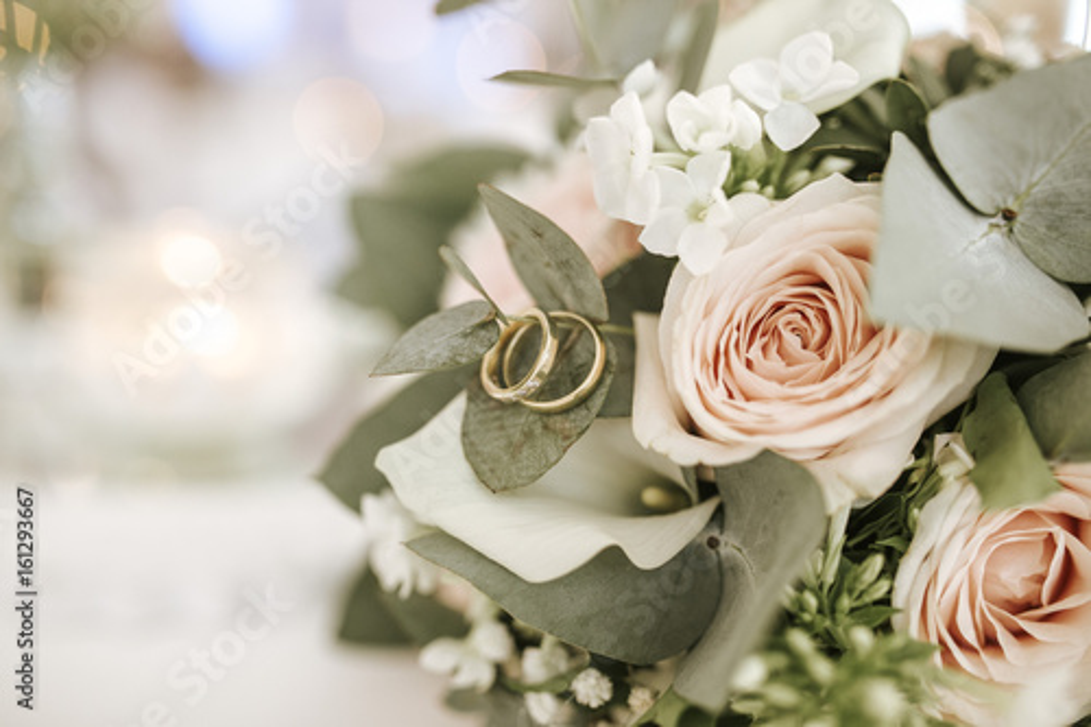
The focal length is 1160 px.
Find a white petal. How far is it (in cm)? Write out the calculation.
Pixel: (533, 509)
Endpoints: (380, 470), (690, 540)
Size in pixels = sqrt((690 - 380)^2 + (540 - 470)^2) = 318 px
Real size: about 6.6 cm
Distance = focal length * real size / size in pixels = 1160 * 6.6 / 318 = 24.1 cm
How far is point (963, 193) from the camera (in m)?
0.225
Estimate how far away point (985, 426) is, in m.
0.226
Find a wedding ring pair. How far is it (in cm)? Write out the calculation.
Pixel: (542, 363)
Endpoints: (481, 378), (605, 343)
Size in pixels = sqrt((605 - 481)^2 + (378 - 343)^2) = 129 px
Real size: about 2.8 cm
Distance = focal length * real size / size in pixels = 1160 * 2.8 / 129 = 25.2 cm
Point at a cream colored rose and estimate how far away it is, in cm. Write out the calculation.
Pixel: (795, 352)
Endpoints: (638, 348), (991, 356)
Size in pixels = sqrt((991 - 638)^2 + (356 - 348)^2) = 353 px
Real size: about 7.0 cm
Distance = focal length * real size / size in pixels = 1160 * 7.0 / 353 = 23.0 cm
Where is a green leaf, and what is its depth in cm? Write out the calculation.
Pixel: (601, 599)
Endpoints: (409, 544), (712, 614)
Size in pixels = sqrt((712 - 409)^2 + (614 - 544)^2) = 311 px
Real size: about 6.5 cm
Distance = focal length * real size / size in pixels = 1160 * 6.5 / 311 = 24.2 cm
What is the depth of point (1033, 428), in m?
0.225
